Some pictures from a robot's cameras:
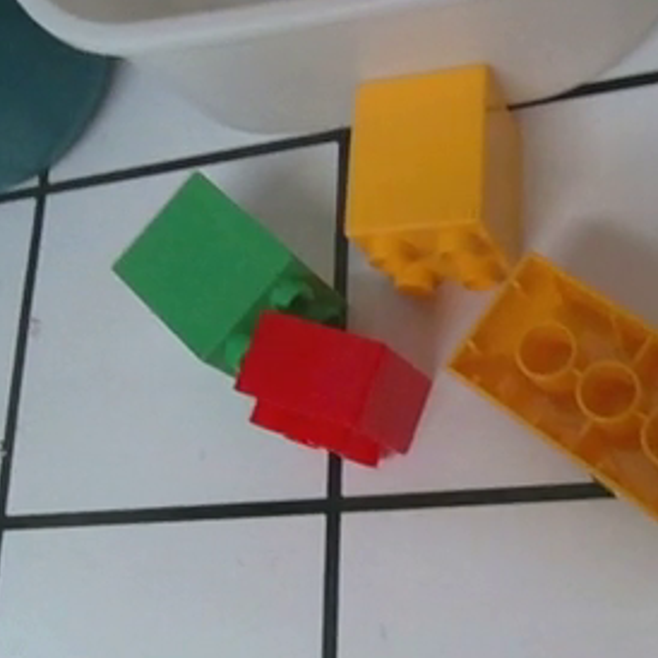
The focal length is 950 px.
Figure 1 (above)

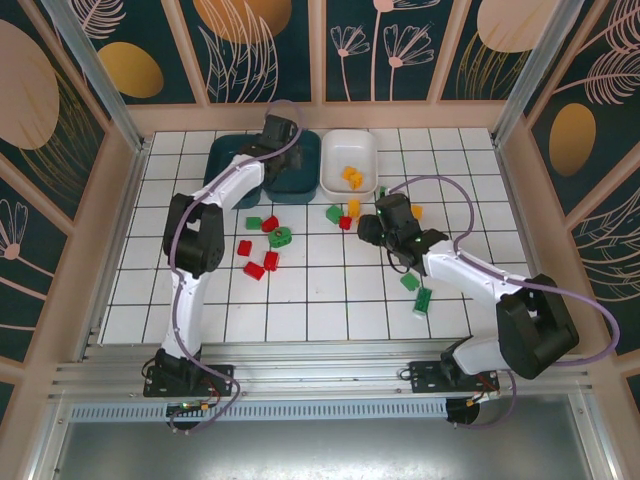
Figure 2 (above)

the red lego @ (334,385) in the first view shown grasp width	2.7 cm
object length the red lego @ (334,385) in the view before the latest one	4.2 cm
